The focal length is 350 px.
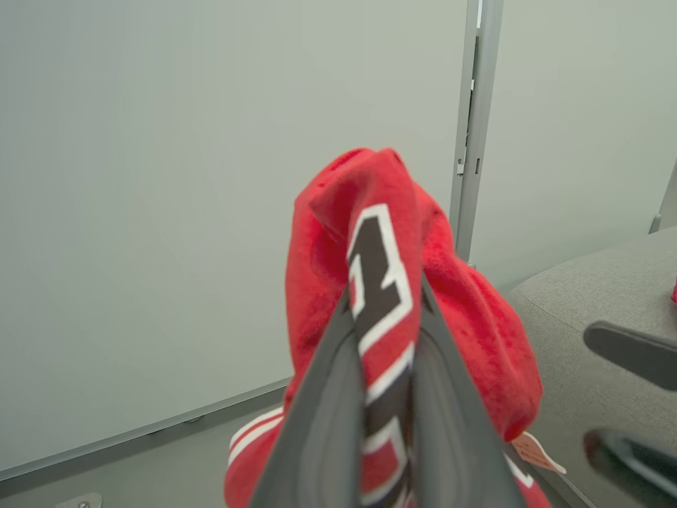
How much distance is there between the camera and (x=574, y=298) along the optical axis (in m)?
0.48

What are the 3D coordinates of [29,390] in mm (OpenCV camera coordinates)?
(-462, 204, 547)

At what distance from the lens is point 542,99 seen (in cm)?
71.6

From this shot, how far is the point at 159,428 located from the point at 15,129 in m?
0.53

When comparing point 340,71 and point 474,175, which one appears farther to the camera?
point 474,175

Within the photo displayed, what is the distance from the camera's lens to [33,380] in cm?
54.4

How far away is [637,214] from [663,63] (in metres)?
0.49

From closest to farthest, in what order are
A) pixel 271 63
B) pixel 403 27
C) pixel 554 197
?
pixel 271 63 < pixel 403 27 < pixel 554 197

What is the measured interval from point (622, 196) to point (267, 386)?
1.18m

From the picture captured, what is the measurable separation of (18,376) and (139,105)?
432 mm

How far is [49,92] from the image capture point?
0.42 metres

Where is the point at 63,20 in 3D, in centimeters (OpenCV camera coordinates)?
(-31.0, -26.2, 39.2)

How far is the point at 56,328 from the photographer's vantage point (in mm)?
529

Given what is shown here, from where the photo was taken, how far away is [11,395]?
539mm

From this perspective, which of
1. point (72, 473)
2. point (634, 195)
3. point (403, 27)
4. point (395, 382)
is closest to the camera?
point (395, 382)

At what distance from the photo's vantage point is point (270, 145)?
1.781 feet

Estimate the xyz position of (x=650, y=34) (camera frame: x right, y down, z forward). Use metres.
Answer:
(0.815, -0.576, 0.763)

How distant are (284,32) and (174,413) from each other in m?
0.67

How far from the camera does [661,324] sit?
403 mm

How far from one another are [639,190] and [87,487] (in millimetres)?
1608

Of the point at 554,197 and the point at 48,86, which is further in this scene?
the point at 554,197

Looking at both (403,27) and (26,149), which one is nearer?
(26,149)

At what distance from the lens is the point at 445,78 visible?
0.62 meters
